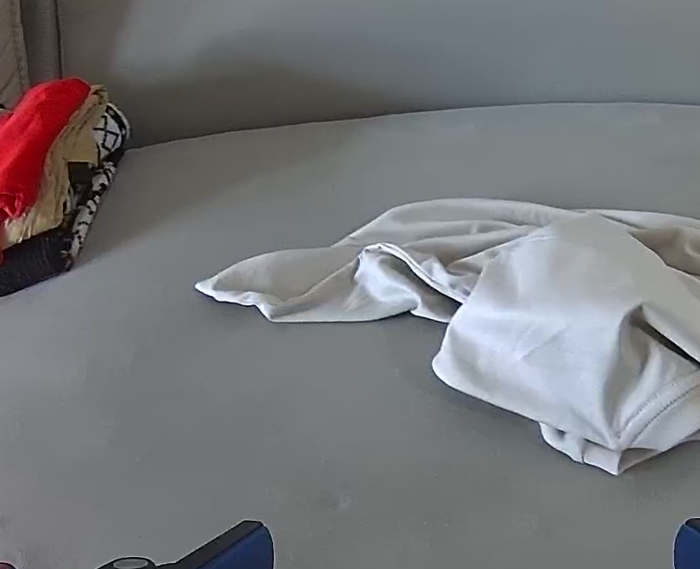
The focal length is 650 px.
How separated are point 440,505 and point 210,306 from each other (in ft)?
0.845

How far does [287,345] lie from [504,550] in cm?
21.2

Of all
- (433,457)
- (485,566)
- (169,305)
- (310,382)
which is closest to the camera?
(485,566)

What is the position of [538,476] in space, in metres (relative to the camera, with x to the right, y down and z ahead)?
(0.100, 0.103, 0.322)

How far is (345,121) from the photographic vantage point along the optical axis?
2.288 ft

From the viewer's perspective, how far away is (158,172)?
70.7 cm

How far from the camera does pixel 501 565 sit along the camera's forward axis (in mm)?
286

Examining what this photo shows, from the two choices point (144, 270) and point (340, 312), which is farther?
point (144, 270)

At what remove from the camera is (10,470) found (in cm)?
40.4

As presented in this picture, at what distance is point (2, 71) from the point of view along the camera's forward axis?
2.444ft

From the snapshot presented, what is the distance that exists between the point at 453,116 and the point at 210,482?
45.4cm

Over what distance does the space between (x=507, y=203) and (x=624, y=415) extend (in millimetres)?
239

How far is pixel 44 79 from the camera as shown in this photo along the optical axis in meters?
0.816

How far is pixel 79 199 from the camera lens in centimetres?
64.5

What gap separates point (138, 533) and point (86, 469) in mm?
75

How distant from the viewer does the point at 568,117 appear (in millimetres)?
614

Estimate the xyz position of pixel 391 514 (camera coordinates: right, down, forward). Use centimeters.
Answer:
(2.0, 12.0, 32.1)

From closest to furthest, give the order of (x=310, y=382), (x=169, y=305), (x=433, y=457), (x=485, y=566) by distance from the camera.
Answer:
1. (x=485, y=566)
2. (x=433, y=457)
3. (x=310, y=382)
4. (x=169, y=305)

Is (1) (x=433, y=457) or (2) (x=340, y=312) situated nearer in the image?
(1) (x=433, y=457)

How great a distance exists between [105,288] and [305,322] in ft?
0.718

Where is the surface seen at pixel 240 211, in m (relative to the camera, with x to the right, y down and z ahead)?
(-0.105, -0.070, 0.599)

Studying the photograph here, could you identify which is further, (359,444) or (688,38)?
(688,38)

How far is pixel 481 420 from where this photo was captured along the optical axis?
14.15 inches
